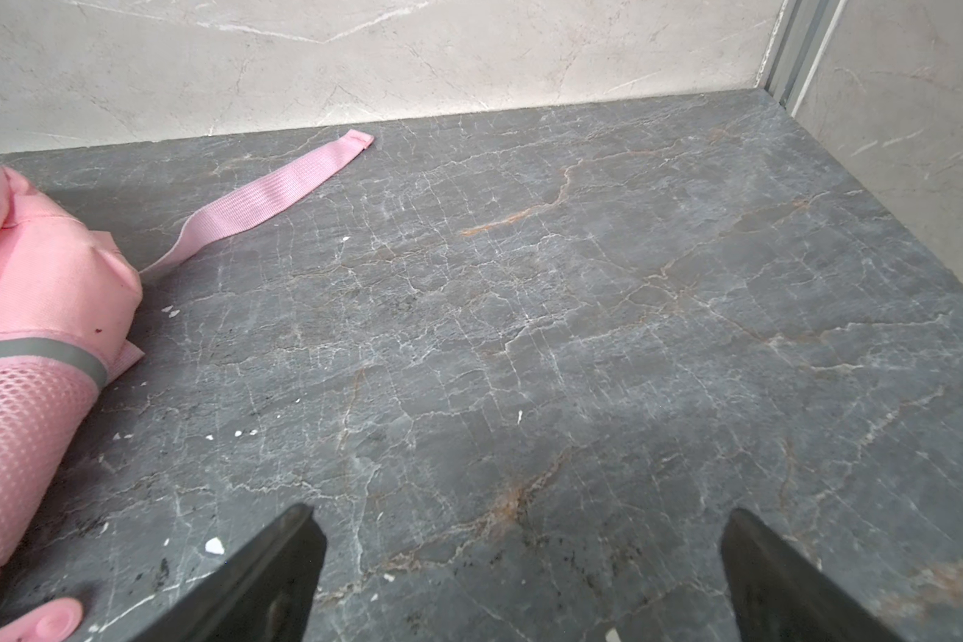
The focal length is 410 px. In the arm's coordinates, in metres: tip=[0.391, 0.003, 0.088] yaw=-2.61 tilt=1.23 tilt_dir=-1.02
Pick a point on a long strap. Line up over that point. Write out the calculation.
Long strap: at (234, 213)
Going straight down, the gripper lands at: (526, 595)
Error right in the image ≈ -0.204 m
Error up in the image ≈ 0.212 m
Image right, in the arm's axes = (cos(yaw), sin(yaw)) = (cos(-2.61), sin(-2.61)) = (-0.862, -0.507)
Image up, in the arm's axes = (-sin(yaw), cos(yaw)) = (0.507, -0.862)
Move = error right × image right + error up × image up = -0.204 × (-0.862, -0.507) + 0.212 × (0.507, -0.862) = (0.283, -0.079) m
New position = tip + move = (0.391, 0.003) + (0.283, -0.079) = (0.674, -0.076) m
Distance to move = √(0.283² + (-0.079)²) = 0.294 m
Lined up before moving (within 0.02 m)? 0.294 ≥ 0.02, so no
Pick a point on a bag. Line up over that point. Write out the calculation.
Bag: at (52, 292)
Going straight down, the gripper lands at: (526, 595)
Error right in the image ≈ -0.222 m
Error up in the image ≈ 0.106 m
Image right, in the arm's axes = (cos(yaw), sin(yaw)) = (cos(-2.61), sin(-2.61)) = (-0.862, -0.507)
Image up, in the arm's axes = (-sin(yaw), cos(yaw)) = (0.507, -0.862)
Move = error right × image right + error up × image up = -0.222 × (-0.862, -0.507) + 0.106 × (0.507, -0.862) = (0.245, 0.021) m
New position = tip + move = (0.391, 0.003) + (0.245, 0.021) = (0.636, 0.024) m
Distance to move = √(0.245² + 0.021²) = 0.246 m
Lined up before moving (within 0.02 m)? 0.246 ≥ 0.02, so no
